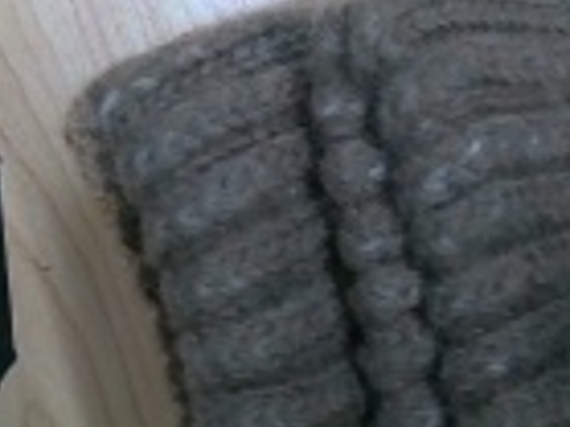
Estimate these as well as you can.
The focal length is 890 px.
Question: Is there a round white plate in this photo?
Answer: No, there isn't one.

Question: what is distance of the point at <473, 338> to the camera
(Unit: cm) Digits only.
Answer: 10.0

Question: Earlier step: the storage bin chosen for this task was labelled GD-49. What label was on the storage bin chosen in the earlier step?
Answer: The chosen storage bin was labelled GD-49.

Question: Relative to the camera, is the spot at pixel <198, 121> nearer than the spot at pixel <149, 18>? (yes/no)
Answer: yes

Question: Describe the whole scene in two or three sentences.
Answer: A blurry close-up shows a thick, grey-brown knitted item with chunky ridges and a bumpy column running down it. It lies on a pale surface with a wood-like grain, and a small dark patch shows at the left edge.

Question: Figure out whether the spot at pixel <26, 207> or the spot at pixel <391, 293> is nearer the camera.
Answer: spot at pixel <391, 293>

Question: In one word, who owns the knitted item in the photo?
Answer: Unknown

